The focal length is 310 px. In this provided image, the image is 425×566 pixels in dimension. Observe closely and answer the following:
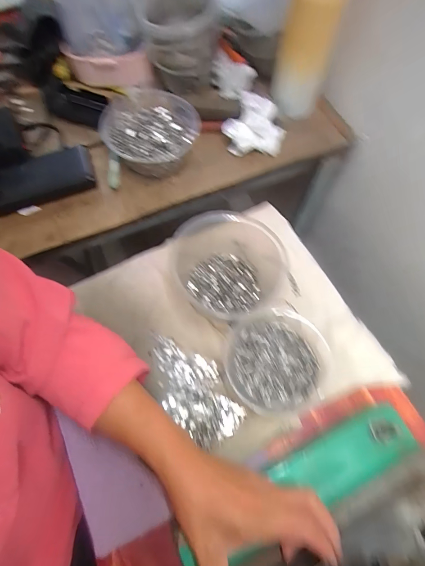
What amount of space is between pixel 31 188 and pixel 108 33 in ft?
1.12

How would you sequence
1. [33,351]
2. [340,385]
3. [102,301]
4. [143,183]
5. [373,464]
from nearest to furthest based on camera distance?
[33,351] → [373,464] → [340,385] → [102,301] → [143,183]

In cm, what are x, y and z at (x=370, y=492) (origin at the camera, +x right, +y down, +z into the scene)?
(15.1, 19.9, 29.3)

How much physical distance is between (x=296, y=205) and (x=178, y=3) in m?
0.42

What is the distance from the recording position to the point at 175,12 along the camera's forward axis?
584 millimetres

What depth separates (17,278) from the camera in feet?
0.90

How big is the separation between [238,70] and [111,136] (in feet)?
0.82

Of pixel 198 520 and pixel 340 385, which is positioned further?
pixel 340 385

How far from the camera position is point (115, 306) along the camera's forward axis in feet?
1.40

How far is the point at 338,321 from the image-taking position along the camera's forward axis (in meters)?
0.41

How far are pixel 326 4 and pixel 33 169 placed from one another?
1.562 feet

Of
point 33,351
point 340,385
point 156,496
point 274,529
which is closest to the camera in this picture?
point 274,529

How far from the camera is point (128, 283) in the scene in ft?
1.45

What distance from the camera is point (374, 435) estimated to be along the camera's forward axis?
1.049 feet

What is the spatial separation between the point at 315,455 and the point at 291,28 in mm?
577

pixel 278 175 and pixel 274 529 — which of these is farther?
pixel 278 175

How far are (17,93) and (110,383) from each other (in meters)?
0.58

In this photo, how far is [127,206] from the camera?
1.464 ft

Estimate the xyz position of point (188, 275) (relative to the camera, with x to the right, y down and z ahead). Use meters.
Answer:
(-0.034, -0.011, 0.442)

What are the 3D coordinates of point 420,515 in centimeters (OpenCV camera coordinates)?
(18.1, 20.2, 26.7)

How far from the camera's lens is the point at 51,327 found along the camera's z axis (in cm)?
28.0

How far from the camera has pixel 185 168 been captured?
1.557 ft

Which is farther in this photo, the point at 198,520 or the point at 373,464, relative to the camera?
the point at 373,464
